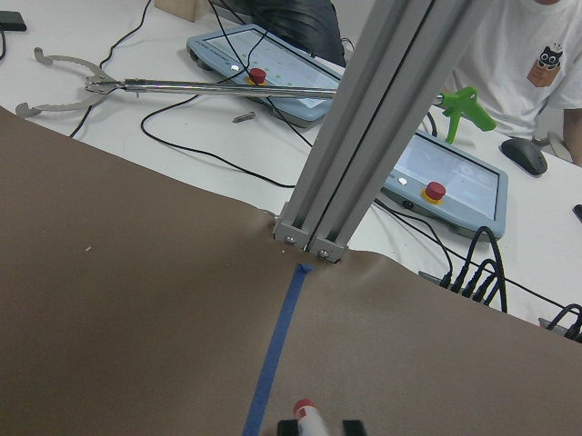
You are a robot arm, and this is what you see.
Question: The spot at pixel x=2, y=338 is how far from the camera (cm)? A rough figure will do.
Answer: 26

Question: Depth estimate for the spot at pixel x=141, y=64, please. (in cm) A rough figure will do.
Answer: 74

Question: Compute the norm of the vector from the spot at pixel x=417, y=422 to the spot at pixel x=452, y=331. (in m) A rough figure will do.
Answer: 0.10

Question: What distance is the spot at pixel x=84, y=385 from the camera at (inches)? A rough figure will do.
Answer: 10

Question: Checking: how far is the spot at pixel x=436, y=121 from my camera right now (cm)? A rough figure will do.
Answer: 93

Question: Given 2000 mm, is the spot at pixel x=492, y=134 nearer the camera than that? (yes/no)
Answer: yes

